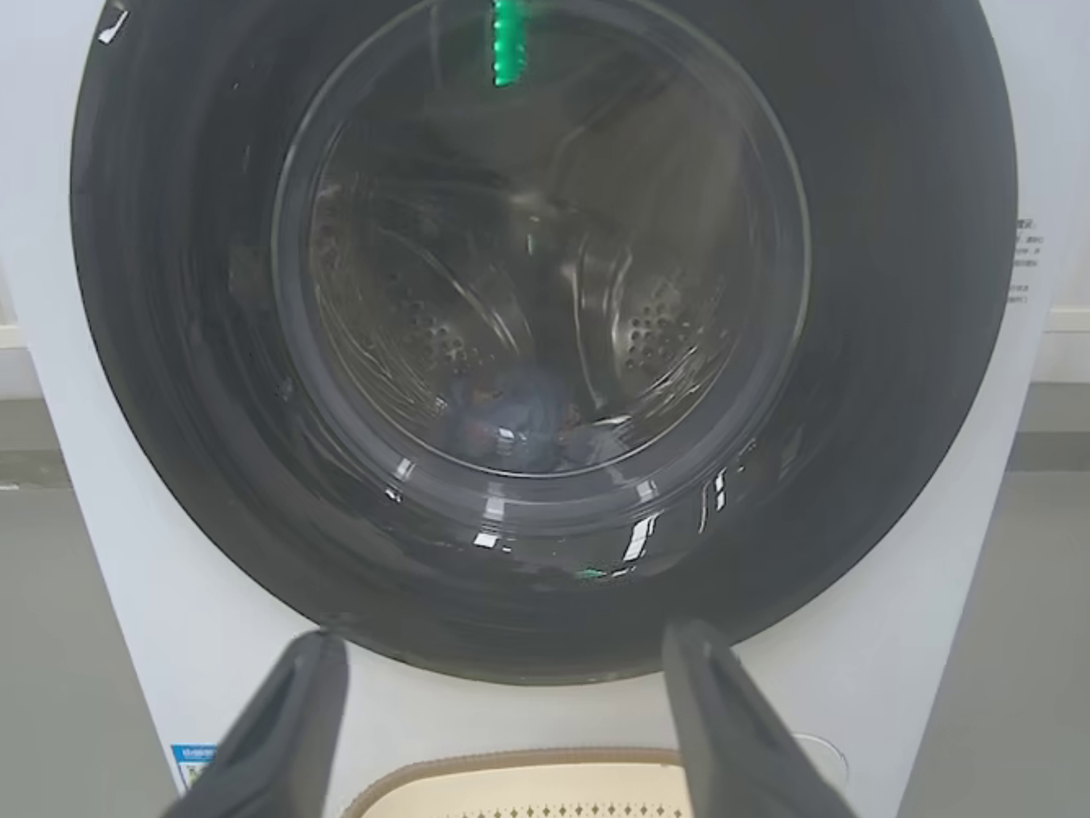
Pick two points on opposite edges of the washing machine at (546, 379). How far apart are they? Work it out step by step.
True size ≈ 54.9 cm
Edges: (41, 379), (1027, 379)
Size in the image = 1027 − 41 = 986 px
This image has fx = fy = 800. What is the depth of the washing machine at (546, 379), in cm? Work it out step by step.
Depth = focal length × true size ÷ size in the image = 800 × 54.9 ÷ 986 = 44.5 cm
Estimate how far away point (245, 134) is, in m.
0.379
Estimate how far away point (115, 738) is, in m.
0.739
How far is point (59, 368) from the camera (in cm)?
43.4
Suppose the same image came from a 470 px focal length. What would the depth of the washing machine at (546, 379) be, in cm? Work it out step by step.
Depth = focal length × true size ÷ size in the image = 470 × 54.9 ÷ 986 = 26.2 cm
